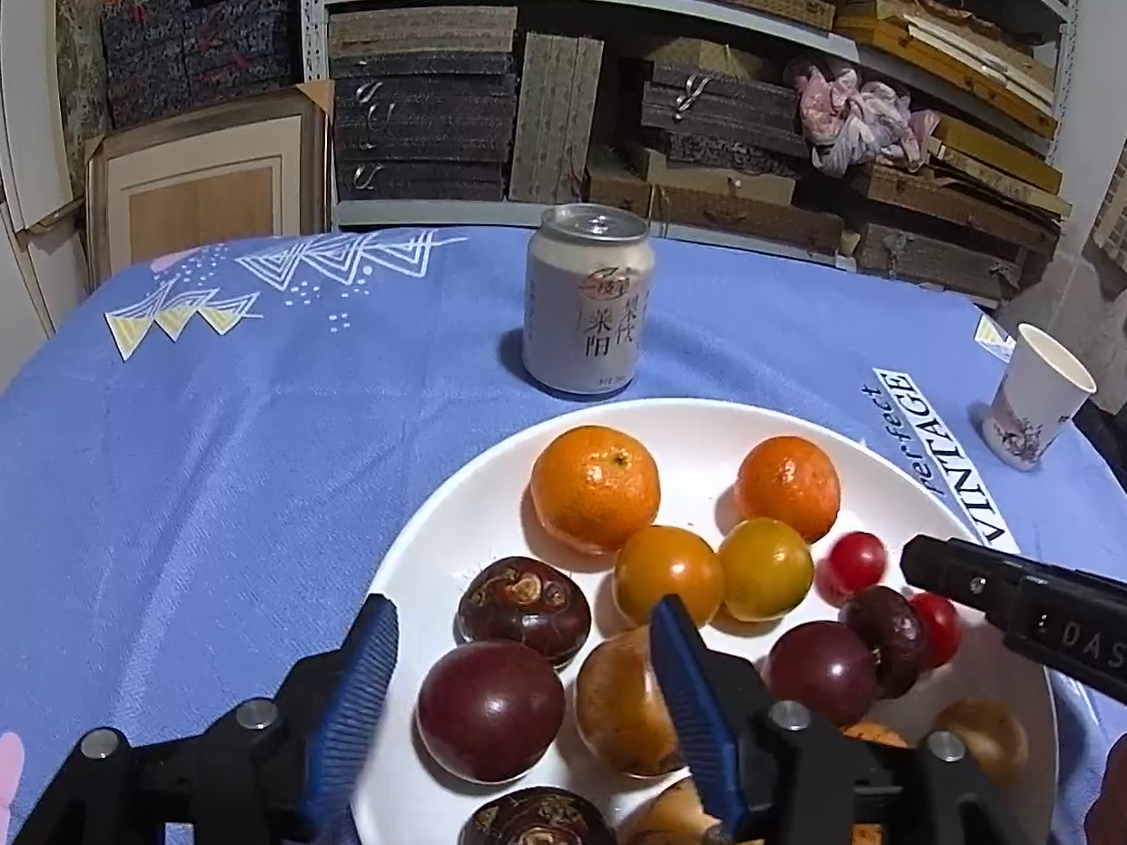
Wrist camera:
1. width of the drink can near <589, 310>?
about 6.2 centimeters
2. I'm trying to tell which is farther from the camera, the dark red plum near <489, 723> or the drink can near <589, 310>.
the drink can
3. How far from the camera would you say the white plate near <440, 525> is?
about 18.8 centimeters
